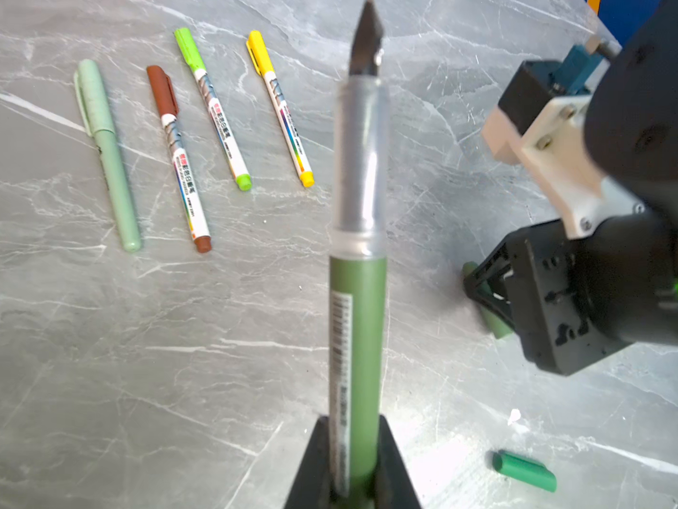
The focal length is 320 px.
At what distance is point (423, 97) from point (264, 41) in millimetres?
156

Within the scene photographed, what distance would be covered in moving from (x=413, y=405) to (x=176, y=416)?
144mm

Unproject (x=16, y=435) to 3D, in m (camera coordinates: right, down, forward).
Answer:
(-0.160, 0.084, 0.169)

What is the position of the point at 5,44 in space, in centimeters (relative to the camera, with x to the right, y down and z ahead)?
(-23.2, -13.7, 23.3)

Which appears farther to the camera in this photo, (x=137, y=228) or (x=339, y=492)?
(x=137, y=228)

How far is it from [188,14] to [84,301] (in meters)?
0.23

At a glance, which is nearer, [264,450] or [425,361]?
[264,450]

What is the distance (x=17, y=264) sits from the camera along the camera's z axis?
192 millimetres

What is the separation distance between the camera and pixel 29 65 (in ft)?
0.76

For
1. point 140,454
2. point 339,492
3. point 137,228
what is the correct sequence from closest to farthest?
point 339,492
point 140,454
point 137,228

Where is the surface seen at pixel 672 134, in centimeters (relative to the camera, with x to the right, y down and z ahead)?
(7.6, -2.6, 6.9)

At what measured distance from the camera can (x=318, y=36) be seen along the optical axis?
0.31 metres

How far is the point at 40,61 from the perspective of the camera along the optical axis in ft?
0.77

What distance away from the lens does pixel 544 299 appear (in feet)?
0.49

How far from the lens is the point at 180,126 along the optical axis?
0.24 metres

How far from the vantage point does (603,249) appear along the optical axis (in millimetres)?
147

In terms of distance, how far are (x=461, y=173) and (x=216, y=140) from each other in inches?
8.31

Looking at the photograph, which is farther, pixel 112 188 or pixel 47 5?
pixel 47 5

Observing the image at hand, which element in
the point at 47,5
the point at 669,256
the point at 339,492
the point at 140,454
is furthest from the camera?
the point at 47,5

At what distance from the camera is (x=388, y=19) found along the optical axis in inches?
13.29

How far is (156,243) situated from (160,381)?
0.260 ft

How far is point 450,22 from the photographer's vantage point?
1.184 ft

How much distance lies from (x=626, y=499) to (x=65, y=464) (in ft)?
1.18
